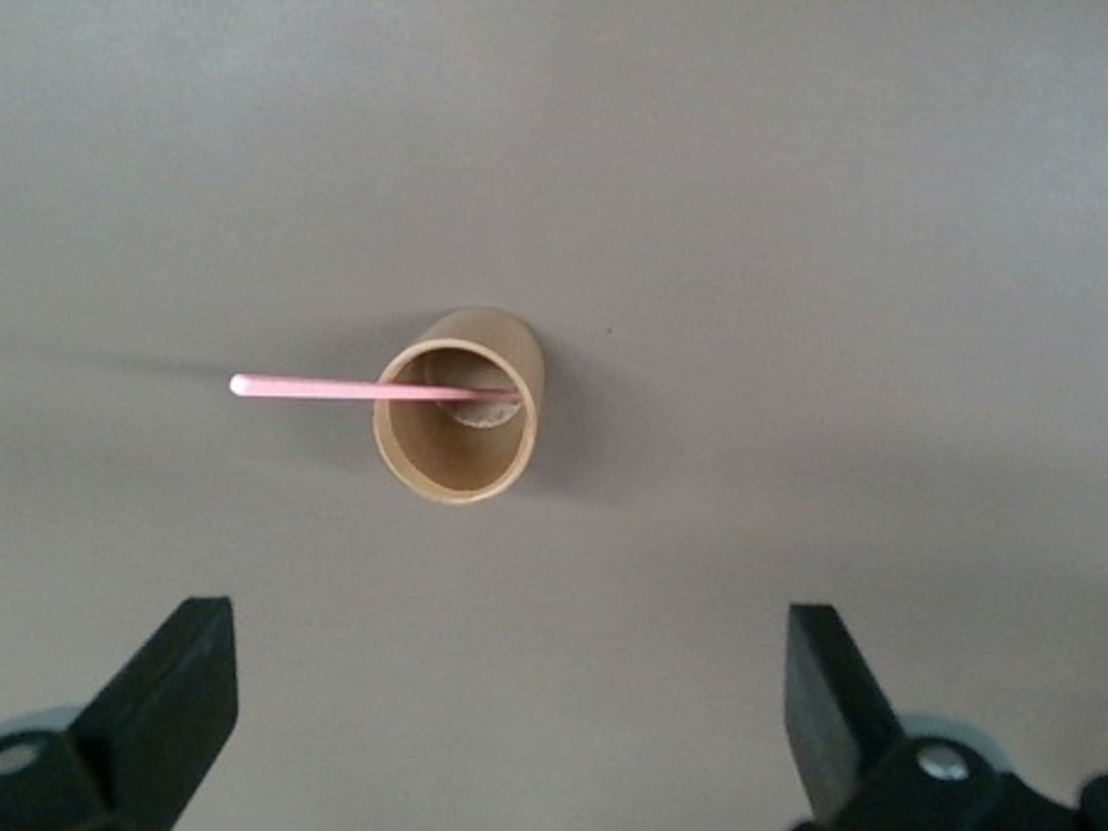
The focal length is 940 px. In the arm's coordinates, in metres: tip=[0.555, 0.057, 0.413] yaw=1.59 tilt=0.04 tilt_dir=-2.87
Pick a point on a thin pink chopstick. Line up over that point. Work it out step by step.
Thin pink chopstick: at (249, 387)
Where the gripper would land: (565, 328)
Offset right in the image ~ -0.121 m
Offset up in the image ~ 0.003 m
Image right, in the arm's axes = (cos(yaw), sin(yaw)) = (cos(1.59), sin(1.59)) = (-0.019, 1.000)
Image up, in the arm's axes = (-sin(yaw), cos(yaw)) = (-1.000, -0.019)
Move = offset right * image right + offset up * image up = -0.121 * (-0.019, 1.000) + 0.003 * (-1.000, -0.019) = (-0.001, -0.121) m
Goal = tip + move = (0.555, 0.057) + (-0.001, -0.121) = (0.554, -0.064) m
Distance to move = sqrt((-0.001)**2 + (-0.121)**2) = 0.121 m
Lined up before moving (within 0.02 m)? 0.121 >= 0.02, so no
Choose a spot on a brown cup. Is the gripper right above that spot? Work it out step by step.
Brown cup: at (460, 450)
Where the gripper would land: (565, 328)
Offset right in the image ~ -0.057 m
Offset up in the image ~ -0.061 m
Image right, in the arm's axes = (cos(yaw), sin(yaw)) = (cos(1.59), sin(1.59)) = (-0.019, 1.000)
Image up, in the arm's axes = (-sin(yaw), cos(yaw)) = (-1.000, -0.019)
Move = offset right * image right + offset up * image up = -0.057 * (-0.019, 1.000) + (-0.061) * (-1.000, -0.019) = (0.062, -0.056) m
Goal = tip + move = (0.555, 0.057) + (0.062, -0.056) = (0.617, 0.001) m
Distance to move = sqrt(0.062**2 + (-0.056)**2) = 0.084 m
Lined up (within 0.02 m)? 0.084 >= 0.02, so no
